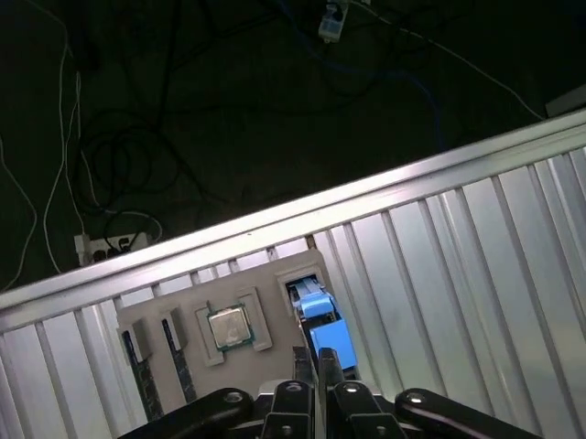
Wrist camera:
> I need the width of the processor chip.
3.3 cm
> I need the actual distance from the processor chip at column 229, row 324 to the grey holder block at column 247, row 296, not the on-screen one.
3.0 cm
